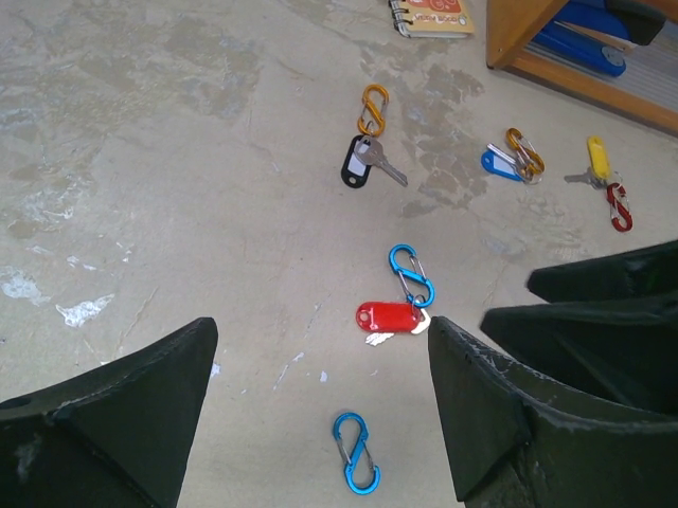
### Sweeping your eyes across the image from left to right, which do you reach first, the blue clip at (x=406, y=274) or the red clip at (x=618, y=200)? Return JSON.
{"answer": "the blue clip"}

### If the image were mirrored left to right before planning, on which side, left or right, would the red clip at (x=618, y=200) appear? Return JSON.
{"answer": "left"}

